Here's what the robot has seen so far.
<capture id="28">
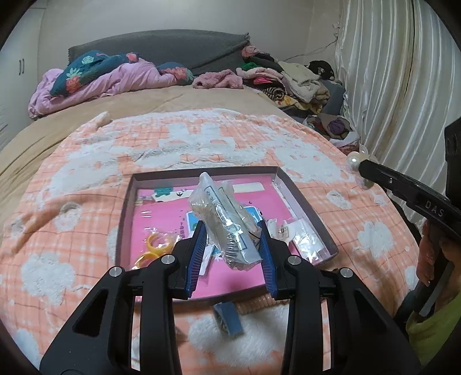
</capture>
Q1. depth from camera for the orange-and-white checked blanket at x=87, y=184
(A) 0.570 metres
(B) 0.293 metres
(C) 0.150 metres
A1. (B) 0.293 metres

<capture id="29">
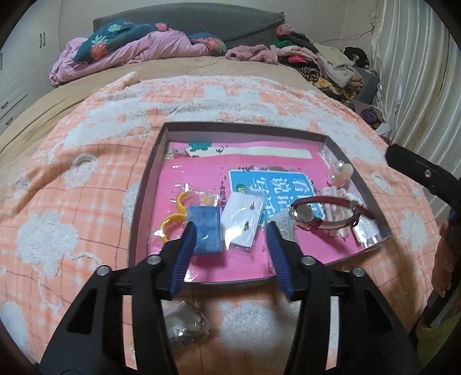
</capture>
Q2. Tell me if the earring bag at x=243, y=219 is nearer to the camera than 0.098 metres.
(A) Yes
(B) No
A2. (B) No

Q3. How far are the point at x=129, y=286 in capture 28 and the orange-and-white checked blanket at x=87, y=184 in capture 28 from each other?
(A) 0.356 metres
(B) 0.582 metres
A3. (A) 0.356 metres

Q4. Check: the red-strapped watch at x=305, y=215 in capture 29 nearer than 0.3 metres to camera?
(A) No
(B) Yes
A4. (B) Yes

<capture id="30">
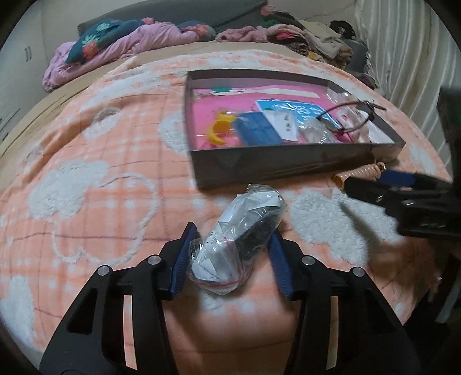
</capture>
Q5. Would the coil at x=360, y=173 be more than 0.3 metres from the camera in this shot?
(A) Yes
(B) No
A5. (B) No

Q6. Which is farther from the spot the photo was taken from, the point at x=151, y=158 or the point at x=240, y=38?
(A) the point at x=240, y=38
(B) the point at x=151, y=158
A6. (A) the point at x=240, y=38

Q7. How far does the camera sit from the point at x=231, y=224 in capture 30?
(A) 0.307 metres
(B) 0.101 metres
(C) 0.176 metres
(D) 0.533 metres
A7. (B) 0.101 metres

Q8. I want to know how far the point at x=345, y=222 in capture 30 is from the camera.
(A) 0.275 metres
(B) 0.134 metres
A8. (B) 0.134 metres

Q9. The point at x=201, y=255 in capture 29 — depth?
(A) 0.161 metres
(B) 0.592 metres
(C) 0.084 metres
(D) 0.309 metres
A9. (A) 0.161 metres

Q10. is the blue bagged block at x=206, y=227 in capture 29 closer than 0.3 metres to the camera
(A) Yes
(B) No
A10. (A) Yes

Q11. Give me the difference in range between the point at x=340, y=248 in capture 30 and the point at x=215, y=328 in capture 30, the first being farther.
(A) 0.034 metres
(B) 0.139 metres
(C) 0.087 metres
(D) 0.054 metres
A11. (A) 0.034 metres

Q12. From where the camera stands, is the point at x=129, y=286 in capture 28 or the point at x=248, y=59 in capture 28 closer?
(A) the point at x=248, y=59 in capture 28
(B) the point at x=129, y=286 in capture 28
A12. (B) the point at x=129, y=286 in capture 28

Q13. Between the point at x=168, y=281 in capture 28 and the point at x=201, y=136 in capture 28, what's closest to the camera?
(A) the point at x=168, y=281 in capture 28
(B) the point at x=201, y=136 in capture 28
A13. (A) the point at x=168, y=281 in capture 28

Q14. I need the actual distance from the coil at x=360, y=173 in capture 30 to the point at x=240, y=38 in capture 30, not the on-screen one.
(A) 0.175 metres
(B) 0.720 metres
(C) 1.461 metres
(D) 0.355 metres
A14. (C) 1.461 metres

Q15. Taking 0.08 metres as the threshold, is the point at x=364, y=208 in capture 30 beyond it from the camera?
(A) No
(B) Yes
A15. (B) Yes

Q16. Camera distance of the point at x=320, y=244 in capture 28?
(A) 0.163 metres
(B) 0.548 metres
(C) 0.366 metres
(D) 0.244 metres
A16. (D) 0.244 metres

